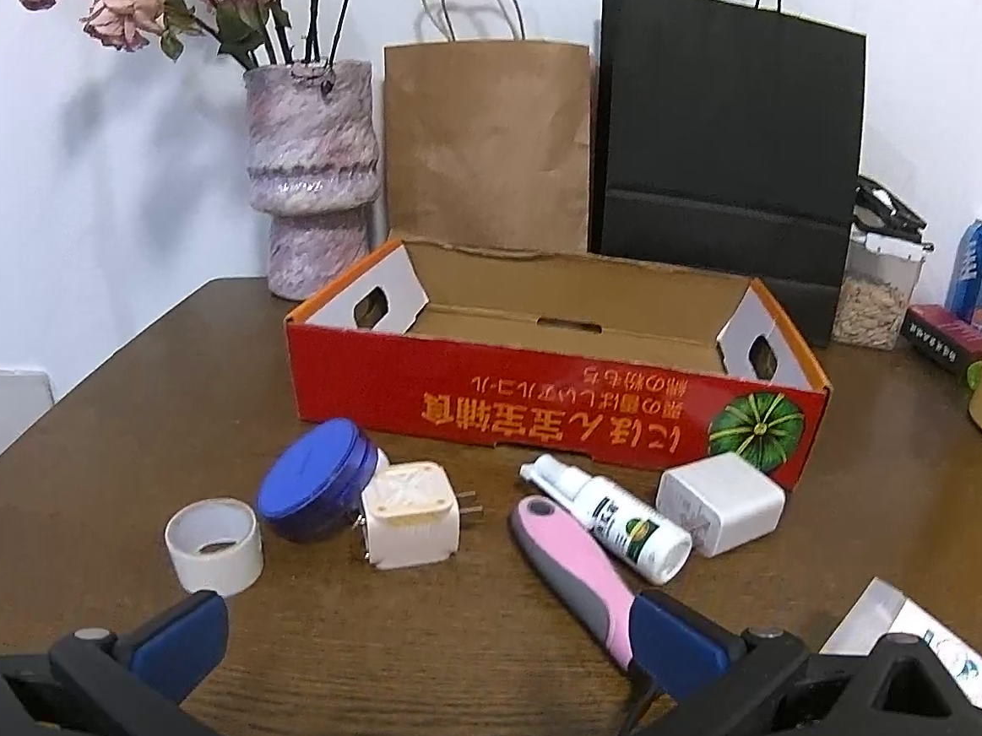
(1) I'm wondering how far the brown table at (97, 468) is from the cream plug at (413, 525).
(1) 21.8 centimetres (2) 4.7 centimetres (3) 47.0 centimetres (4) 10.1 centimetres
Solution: (1) 21.8 centimetres
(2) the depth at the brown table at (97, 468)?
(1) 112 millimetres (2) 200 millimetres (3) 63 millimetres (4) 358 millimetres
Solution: (4) 358 millimetres
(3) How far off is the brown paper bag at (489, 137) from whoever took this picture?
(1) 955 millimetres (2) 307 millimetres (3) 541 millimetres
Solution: (3) 541 millimetres
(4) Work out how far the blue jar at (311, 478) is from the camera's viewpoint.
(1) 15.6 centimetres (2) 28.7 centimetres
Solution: (2) 28.7 centimetres
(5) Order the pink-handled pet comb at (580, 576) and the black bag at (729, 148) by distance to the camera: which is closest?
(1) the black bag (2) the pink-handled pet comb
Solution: (2) the pink-handled pet comb
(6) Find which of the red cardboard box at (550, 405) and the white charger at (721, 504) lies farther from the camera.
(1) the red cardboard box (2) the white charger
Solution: (1) the red cardboard box
